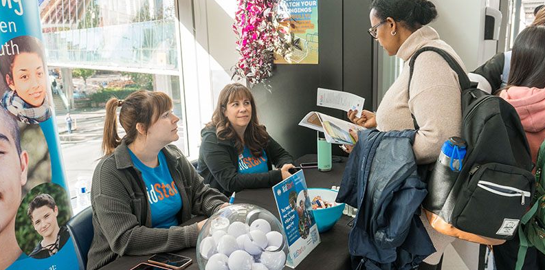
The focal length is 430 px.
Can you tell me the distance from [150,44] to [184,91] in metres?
0.49

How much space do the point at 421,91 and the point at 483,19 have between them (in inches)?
85.9

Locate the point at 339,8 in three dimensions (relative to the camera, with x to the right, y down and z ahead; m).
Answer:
(0.42, -0.80, 2.71)

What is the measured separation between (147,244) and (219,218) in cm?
44

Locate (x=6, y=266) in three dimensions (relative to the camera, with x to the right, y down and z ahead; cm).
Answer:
(-117, 58, 194)

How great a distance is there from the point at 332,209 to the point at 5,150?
1408 millimetres

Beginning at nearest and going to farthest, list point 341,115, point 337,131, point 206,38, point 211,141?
point 337,131, point 211,141, point 341,115, point 206,38

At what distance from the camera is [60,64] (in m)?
2.70

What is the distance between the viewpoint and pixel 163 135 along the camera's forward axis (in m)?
1.86

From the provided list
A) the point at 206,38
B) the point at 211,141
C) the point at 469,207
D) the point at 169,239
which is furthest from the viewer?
the point at 206,38

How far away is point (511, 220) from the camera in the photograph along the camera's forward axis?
128cm

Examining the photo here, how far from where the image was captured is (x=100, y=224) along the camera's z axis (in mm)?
1670

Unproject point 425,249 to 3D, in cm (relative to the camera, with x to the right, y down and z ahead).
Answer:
(51, 39, 144)

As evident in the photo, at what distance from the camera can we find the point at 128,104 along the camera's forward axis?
6.11ft

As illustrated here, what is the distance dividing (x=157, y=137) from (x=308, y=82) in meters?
1.36

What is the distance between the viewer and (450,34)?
324 cm

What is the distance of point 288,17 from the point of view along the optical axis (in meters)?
2.89

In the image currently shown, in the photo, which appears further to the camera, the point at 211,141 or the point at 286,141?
the point at 286,141

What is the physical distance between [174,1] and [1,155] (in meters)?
1.92

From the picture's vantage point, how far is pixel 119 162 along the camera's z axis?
5.74 feet

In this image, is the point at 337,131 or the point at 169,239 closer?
the point at 169,239

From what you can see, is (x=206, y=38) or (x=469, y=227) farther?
(x=206, y=38)

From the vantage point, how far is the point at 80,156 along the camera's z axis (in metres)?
2.89
